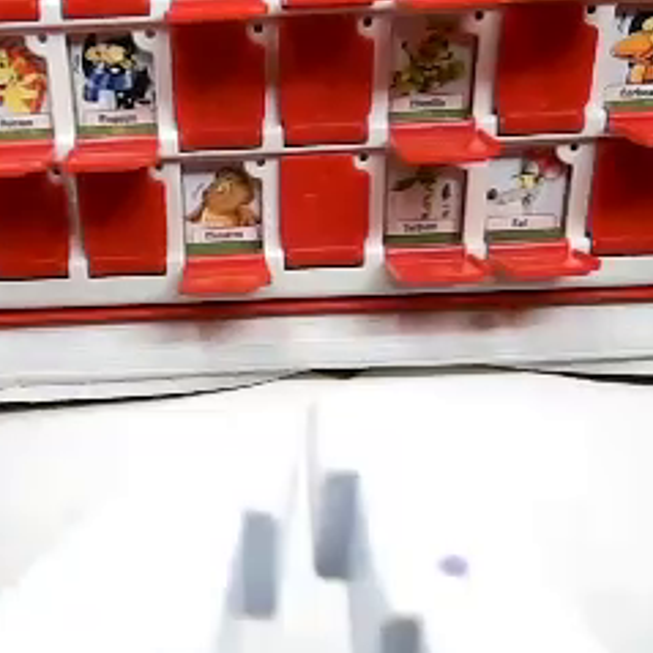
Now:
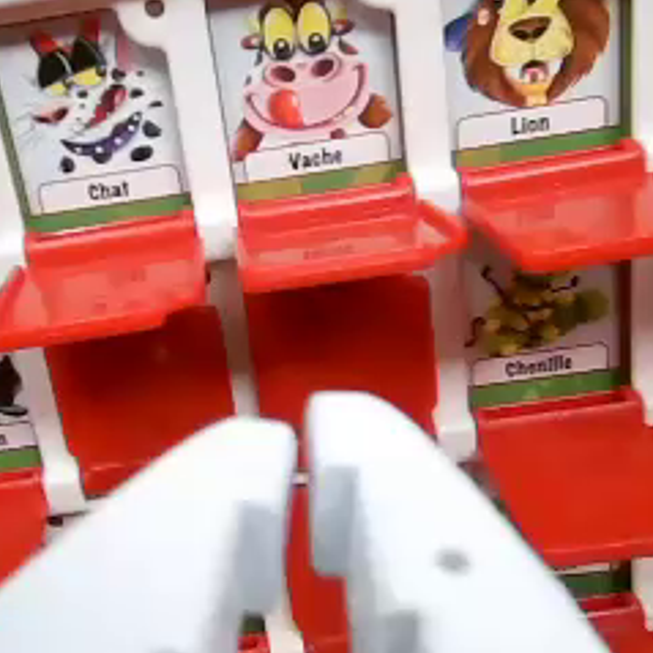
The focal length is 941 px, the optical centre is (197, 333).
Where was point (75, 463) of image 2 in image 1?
[176, 128]
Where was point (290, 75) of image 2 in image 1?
out of view
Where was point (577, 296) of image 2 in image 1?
[450, 64]
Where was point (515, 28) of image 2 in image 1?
out of view
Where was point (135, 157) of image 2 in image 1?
out of view
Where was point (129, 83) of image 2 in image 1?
out of view
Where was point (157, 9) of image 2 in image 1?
out of view
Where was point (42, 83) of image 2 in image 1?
out of view
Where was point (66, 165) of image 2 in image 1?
out of view
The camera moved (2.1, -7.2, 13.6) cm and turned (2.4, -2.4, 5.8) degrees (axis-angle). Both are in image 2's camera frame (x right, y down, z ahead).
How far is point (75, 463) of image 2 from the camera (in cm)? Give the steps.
Same point in image 1: (176, 128)
Lens distortion: small
With the camera's turn undone = (176, 128) rotated by (-2.4, 2.4, -5.8) degrees = (197, 170)
Parallax in y = 170 - 463 = -293 px
Pixels from centre = 170 - 333 = -163 px
Depth = (focal length · move down - pixels from centre · move ahead) / parallax = (941 · (-7.2) - (-163) · 13.6) / (-293) = (-6775.2 - (-2216.8)) / (-293) = -4558.4 / (-293) = 15.6 cm
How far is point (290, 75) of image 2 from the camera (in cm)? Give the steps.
Same point in image 1: out of view, so can't triangulate
Depth by eye ≈ 13.7 cm
